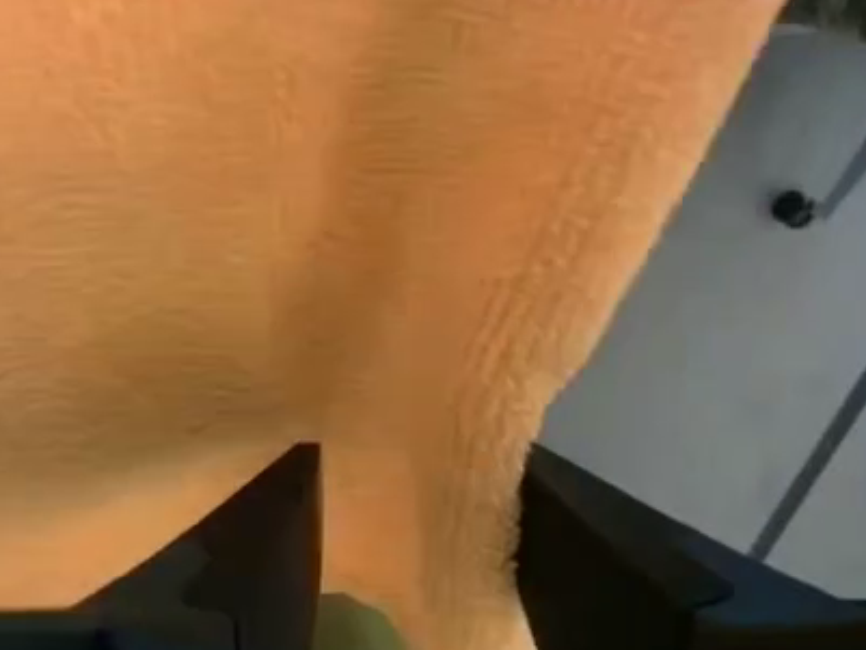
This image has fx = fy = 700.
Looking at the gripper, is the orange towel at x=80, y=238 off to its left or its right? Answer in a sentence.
Aligning the TCP with the orange towel at x=80, y=238 requires a shift to the left.

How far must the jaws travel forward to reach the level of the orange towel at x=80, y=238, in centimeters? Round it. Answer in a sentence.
In the pointing direction, the distance still to close between the jaws and the orange towel at x=80, y=238 is 2 cm.

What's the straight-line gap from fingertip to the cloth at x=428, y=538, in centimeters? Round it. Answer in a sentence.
The straight-line distance between the gripper tips and the cloth at x=428, y=538 is 1 cm.

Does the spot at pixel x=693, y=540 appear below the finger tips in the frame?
Yes.

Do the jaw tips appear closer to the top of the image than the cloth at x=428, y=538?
Yes.

